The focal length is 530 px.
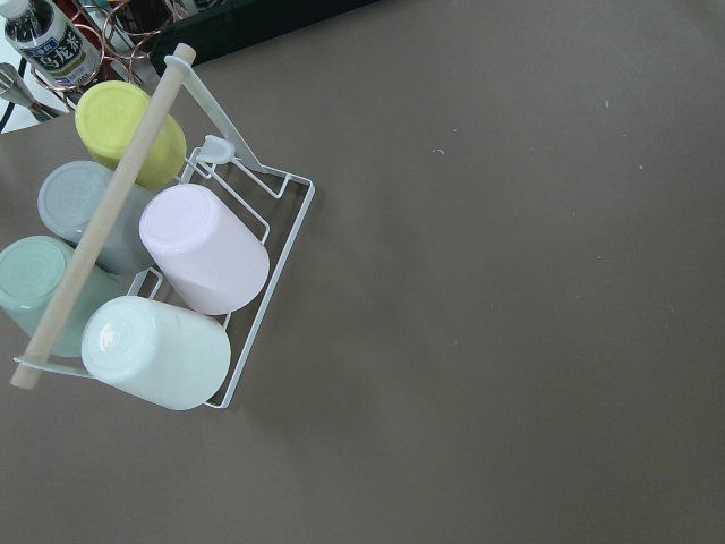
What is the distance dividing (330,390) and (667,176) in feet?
1.20

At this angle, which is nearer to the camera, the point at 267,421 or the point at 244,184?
the point at 267,421

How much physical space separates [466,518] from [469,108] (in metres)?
0.38

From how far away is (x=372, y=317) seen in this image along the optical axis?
481 mm

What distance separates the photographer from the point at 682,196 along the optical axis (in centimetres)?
47.5

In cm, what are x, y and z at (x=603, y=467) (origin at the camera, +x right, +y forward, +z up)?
(19.4, 42.5, -15.5)

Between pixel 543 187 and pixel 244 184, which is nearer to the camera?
pixel 543 187

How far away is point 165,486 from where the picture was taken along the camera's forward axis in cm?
46.3

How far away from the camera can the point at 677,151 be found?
487mm

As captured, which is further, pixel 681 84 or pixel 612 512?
pixel 681 84

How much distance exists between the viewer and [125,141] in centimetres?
37.9

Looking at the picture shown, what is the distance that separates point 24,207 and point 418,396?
1.490 feet

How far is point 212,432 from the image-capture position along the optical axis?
18.53 inches

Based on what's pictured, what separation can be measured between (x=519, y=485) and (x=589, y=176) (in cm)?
28.3

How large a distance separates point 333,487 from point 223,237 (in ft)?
0.77

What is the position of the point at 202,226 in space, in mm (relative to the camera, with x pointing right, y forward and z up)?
(-106, 347, 32)

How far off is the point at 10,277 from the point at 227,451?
224 mm

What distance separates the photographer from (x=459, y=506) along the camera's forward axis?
1.412 feet

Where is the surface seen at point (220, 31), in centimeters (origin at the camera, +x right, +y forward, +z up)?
(-15.1, 55.8, 25.9)

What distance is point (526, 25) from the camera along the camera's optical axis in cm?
54.2

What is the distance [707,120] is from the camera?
0.49 m
